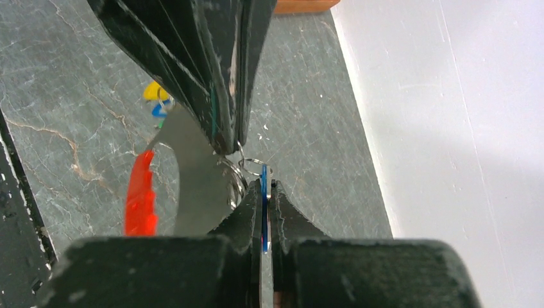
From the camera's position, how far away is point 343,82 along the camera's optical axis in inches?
28.66

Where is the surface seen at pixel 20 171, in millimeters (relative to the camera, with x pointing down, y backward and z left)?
(18, -292, 266)

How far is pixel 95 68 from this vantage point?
0.348 metres

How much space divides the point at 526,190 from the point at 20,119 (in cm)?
86.1

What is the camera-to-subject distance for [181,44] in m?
0.107

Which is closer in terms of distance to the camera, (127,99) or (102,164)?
(102,164)

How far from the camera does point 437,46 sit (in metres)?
0.619

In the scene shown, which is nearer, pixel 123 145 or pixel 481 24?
pixel 123 145

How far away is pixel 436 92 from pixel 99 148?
687 mm

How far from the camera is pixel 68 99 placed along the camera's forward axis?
32.4 centimetres

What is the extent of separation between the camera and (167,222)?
1.244ft

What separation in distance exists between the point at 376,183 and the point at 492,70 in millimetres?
363

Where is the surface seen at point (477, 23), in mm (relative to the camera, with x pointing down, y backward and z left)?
(-269, -562, -423)

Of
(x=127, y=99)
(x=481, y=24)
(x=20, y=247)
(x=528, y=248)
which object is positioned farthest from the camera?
(x=528, y=248)

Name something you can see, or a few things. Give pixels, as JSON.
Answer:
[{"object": "blue key", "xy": [263, 175]}]

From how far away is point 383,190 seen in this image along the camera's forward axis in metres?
0.782

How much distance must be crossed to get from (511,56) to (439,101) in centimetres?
14.9

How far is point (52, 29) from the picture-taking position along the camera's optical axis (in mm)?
324
